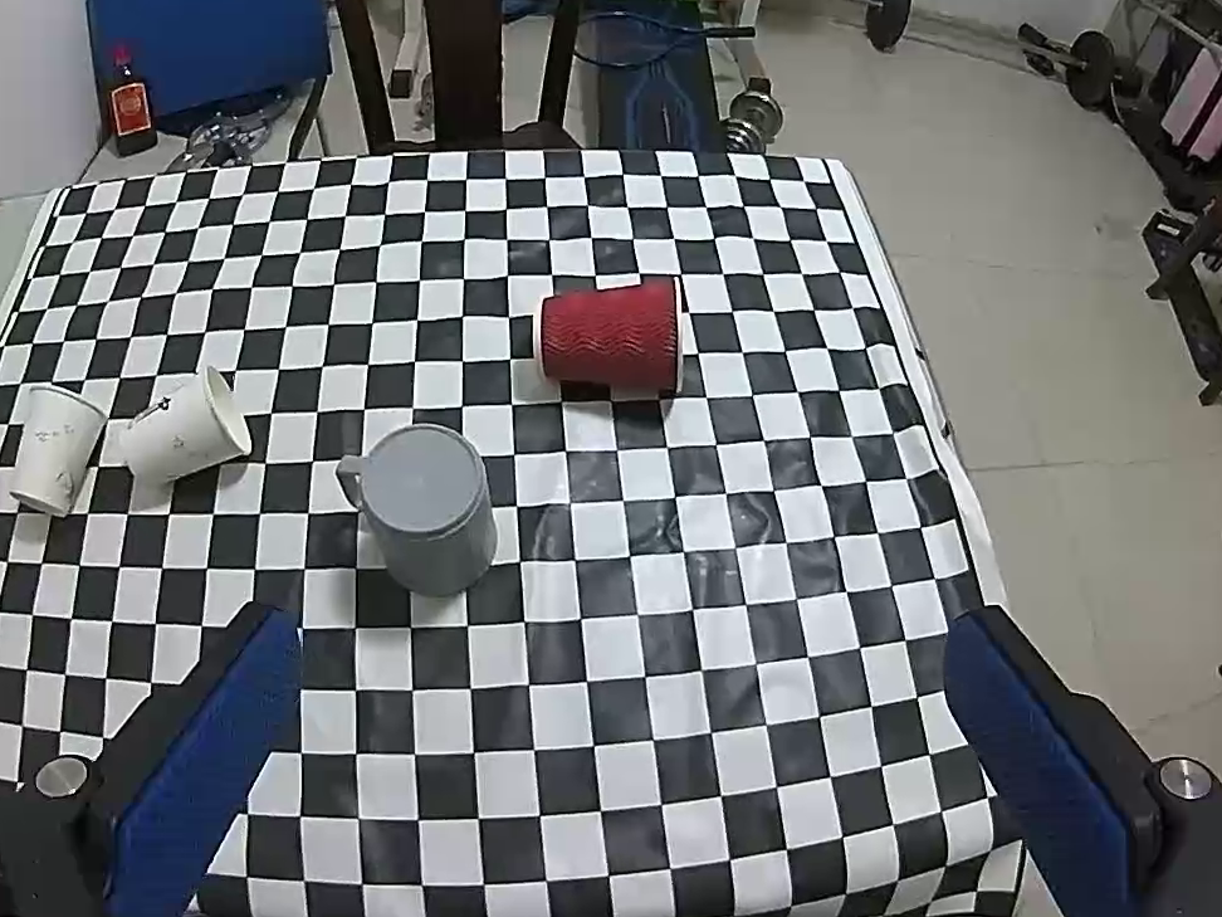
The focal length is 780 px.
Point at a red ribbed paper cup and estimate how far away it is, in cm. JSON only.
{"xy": [595, 337], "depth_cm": 55.8}
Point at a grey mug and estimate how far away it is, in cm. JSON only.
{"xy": [420, 486], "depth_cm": 44.0}
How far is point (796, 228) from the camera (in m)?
0.733
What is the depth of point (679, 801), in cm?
44.0
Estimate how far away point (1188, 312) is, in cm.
177.9
